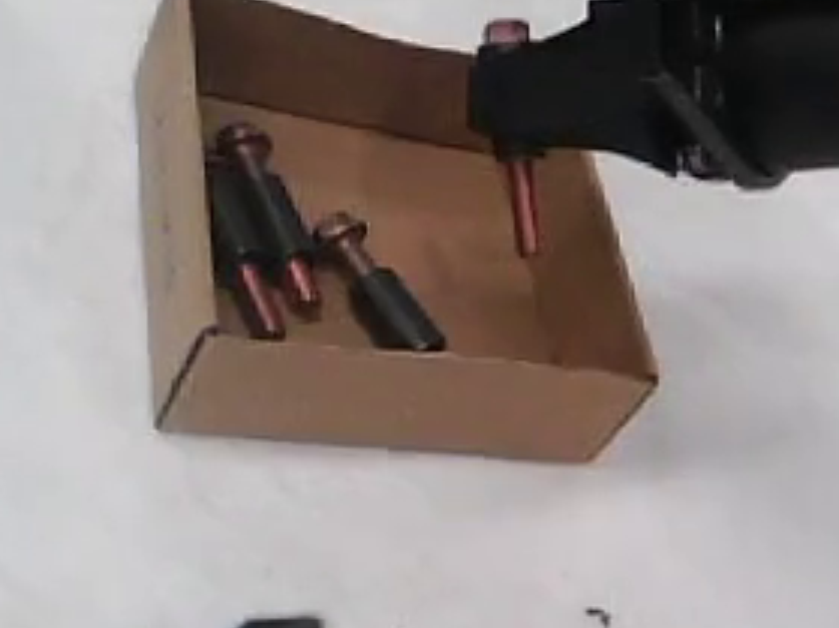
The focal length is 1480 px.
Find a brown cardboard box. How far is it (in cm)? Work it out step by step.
Position in the image: (545, 371)
Edge pixels: (141, 204), (615, 241)
Span in pixels = sqrt((615 - 141)**2 + (241 - 204)**2) = 475 px
Real span ~ 15.5 cm
Depth = focal length * real span / span in pixels = 1480 * 15.5 / 475 = 48.3 cm
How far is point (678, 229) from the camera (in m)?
0.62
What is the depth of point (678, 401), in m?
0.55
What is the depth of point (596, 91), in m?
0.42
